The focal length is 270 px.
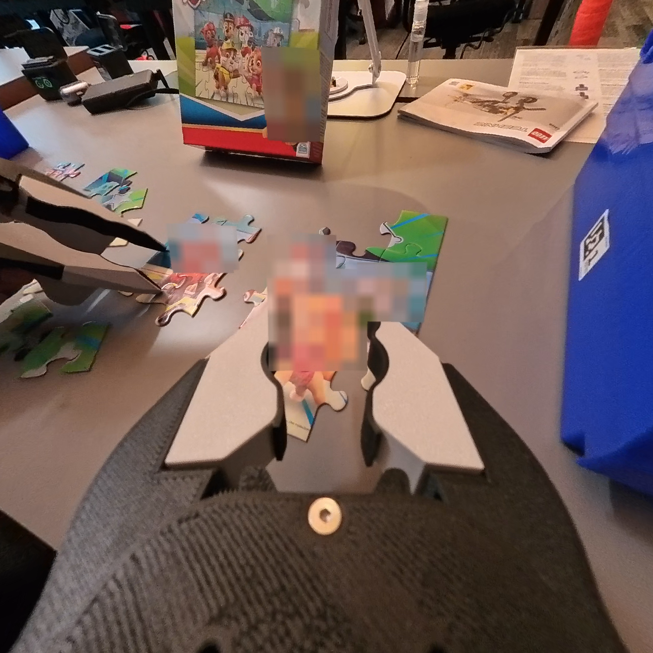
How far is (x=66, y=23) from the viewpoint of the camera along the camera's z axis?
7.133 feet

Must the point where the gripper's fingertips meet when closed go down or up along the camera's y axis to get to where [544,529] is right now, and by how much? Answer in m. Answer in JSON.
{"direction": "down", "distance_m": 0.053}

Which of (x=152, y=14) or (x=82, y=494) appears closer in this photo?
(x=82, y=494)

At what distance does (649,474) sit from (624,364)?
0.04 metres

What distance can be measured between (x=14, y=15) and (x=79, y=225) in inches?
126.34

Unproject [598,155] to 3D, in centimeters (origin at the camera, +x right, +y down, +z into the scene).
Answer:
(22.5, -14.2, 22.7)

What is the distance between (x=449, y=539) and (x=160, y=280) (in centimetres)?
28.5

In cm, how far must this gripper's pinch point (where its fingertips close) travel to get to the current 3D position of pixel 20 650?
13.6

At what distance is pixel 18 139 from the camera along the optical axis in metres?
0.44

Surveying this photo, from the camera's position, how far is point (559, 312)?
197mm

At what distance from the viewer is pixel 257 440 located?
2.65 inches

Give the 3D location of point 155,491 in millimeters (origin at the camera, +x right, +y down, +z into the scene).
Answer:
(-35, 34, 57)

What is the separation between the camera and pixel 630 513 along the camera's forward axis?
13.5 centimetres

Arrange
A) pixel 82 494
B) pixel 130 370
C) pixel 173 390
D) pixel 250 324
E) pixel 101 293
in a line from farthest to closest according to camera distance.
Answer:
pixel 101 293 → pixel 130 370 → pixel 82 494 → pixel 250 324 → pixel 173 390

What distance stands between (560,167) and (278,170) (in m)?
0.31

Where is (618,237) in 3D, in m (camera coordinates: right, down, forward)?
(0.166, -0.050, 0.155)

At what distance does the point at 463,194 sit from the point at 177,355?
12.03 inches

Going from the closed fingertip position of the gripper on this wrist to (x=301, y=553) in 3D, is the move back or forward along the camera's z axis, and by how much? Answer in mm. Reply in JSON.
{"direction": "back", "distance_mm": 107}

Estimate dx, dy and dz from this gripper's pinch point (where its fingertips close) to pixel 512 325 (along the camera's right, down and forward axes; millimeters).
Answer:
(133, 14, 43)

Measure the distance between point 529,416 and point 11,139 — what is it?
2.490 feet

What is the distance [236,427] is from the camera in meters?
0.07

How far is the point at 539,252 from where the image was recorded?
0.748 feet

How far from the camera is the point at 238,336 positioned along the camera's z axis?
103 mm

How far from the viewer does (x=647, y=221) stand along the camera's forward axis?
0.13 m

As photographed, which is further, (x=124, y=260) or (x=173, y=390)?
(x=124, y=260)

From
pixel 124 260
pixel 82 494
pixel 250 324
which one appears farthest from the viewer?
pixel 124 260
